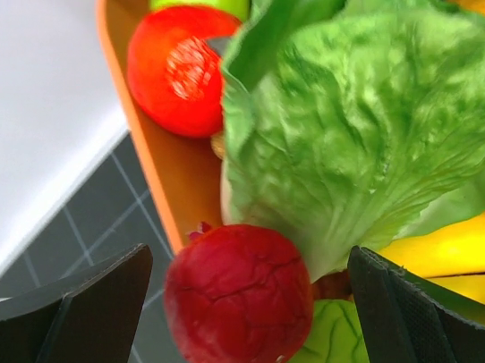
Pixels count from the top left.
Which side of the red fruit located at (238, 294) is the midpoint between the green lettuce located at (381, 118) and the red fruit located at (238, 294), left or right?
Right

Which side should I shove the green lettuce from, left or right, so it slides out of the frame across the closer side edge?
Left

